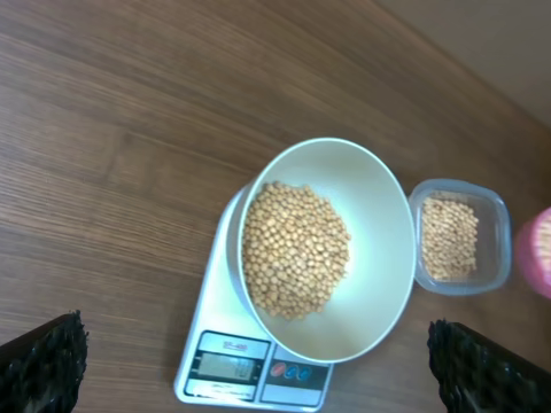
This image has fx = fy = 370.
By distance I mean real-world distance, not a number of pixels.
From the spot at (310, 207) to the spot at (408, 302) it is 21.1 cm.
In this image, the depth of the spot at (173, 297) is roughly 31.8 cm.
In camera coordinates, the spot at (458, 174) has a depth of 52.5 cm.
